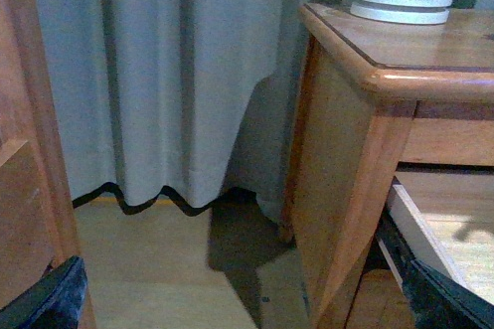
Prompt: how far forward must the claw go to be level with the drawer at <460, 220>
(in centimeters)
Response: 23.2 cm ahead.

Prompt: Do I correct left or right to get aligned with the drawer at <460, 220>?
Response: Should be right.

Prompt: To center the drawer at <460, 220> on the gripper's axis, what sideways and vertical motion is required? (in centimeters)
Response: You'd move 23.2 cm right and 14.2 cm down.

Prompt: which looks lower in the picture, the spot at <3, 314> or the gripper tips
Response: In the picture, the spot at <3, 314> appears lower than the gripper tips.

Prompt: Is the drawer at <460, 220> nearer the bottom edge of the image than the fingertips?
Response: No.

